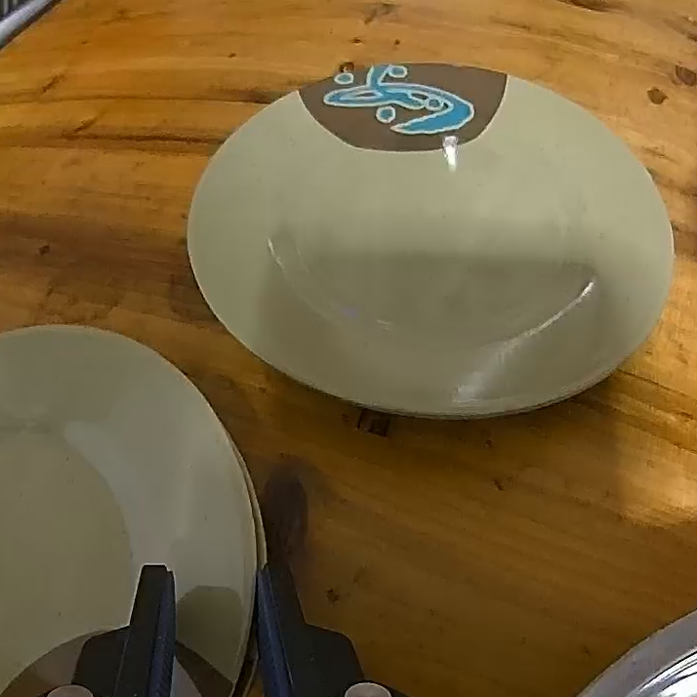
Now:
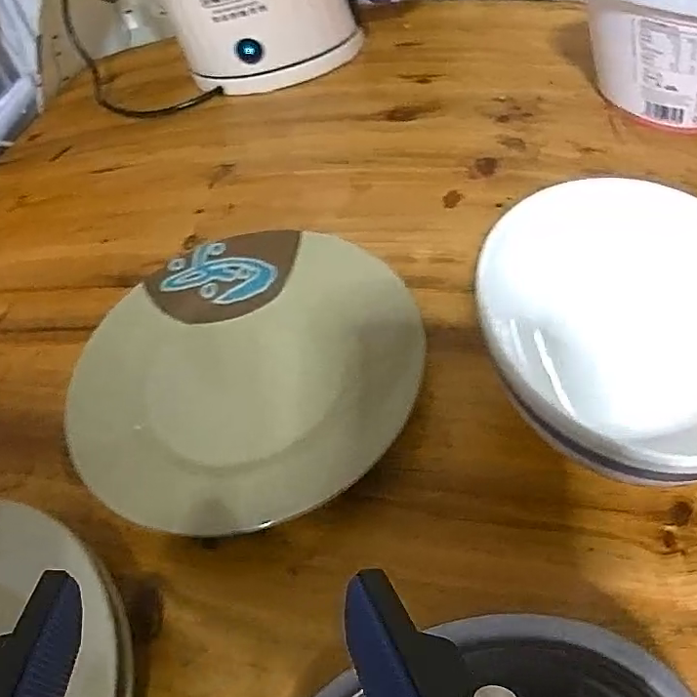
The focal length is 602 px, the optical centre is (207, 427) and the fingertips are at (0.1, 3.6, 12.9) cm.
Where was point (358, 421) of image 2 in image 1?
[597, 308]
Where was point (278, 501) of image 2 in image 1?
[489, 387]
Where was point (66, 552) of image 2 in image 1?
[178, 418]
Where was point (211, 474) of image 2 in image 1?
[392, 337]
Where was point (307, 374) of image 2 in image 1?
[525, 237]
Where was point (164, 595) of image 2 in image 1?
[310, 494]
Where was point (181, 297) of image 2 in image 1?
[349, 115]
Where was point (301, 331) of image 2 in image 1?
[510, 185]
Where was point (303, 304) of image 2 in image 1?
[511, 154]
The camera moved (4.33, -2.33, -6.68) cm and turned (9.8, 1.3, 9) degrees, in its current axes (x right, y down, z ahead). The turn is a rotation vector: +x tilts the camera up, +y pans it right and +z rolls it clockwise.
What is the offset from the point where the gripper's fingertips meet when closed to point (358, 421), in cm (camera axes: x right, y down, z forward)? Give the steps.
Same point in image 1: (597, 308)
Lens distortion: too large to triangulate
Estimated depth ≈ 20.8 cm
Right of the camera ≈ 5.4 cm
Down from the camera ≈ -0.2 cm
From the fingertips = (right, down, depth) - fingertips = (5.4, -0.2, 20.8) - (0.1, 3.6, 12.9) = (5.3, -3.8, 7.9) cm
If I closed now, would that point be between the fingertips? no
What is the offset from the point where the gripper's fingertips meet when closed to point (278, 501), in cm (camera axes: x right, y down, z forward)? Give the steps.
Same point in image 1: (489, 387)
Lens distortion: too large to triangulate
Estimated depth ≈ 20.1 cm
Right of the camera = (x - centre x) · depth / focal length = (278 - 207) · 20.1 / 602 = 2.4 cm
Down from the camera = (y - centre y) · depth / focal length = (501 - 427) · 20.1 / 602 = 2.5 cm
From the fingertips = (right, down, depth) - fingertips = (2.4, 2.5, 20.1) - (0.1, 3.6, 12.9) = (2.3, -1.1, 7.2) cm
If I closed now, would that point be between the fingertips? no
